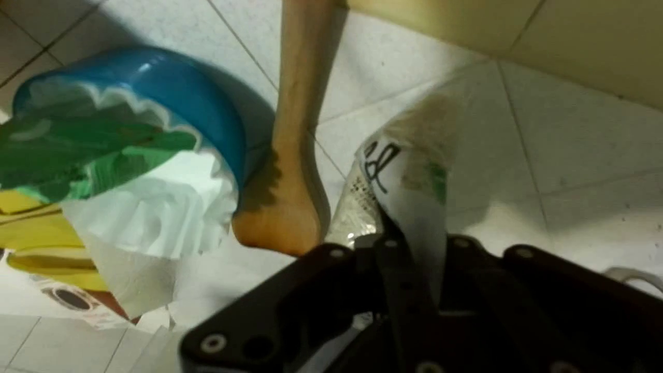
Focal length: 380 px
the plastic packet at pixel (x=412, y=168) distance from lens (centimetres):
15.1
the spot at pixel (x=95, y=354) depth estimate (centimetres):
51.1
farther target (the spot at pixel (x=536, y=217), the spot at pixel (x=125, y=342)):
spot at pixel (x=125, y=342)
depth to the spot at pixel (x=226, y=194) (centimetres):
19.5
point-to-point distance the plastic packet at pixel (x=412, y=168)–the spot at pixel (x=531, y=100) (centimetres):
8.9
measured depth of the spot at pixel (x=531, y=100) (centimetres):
19.3
